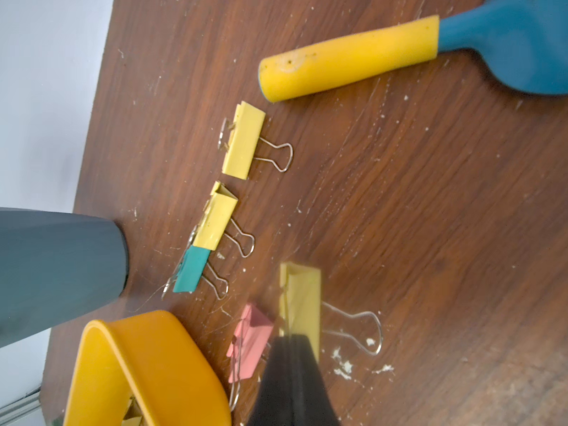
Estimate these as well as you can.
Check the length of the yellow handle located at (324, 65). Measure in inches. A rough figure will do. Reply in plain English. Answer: The longest visible dimension of the yellow handle located at (324, 65) is 4 in.
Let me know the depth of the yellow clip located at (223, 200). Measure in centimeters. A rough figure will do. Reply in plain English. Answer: Measured from the camera, the yellow clip located at (223, 200) is 20 cm away.
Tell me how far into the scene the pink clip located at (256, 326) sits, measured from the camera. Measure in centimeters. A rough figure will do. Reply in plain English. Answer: The pink clip located at (256, 326) lies at roughly 18 cm from the camera.
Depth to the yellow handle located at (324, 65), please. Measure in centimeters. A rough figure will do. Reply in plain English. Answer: The camera sees the yellow handle located at (324, 65) at a depth of 14 cm.
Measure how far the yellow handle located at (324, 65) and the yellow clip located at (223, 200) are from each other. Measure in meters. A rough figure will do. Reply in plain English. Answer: The yellow handle located at (324, 65) and the yellow clip located at (223, 200) sit about 0.12 m from each other.
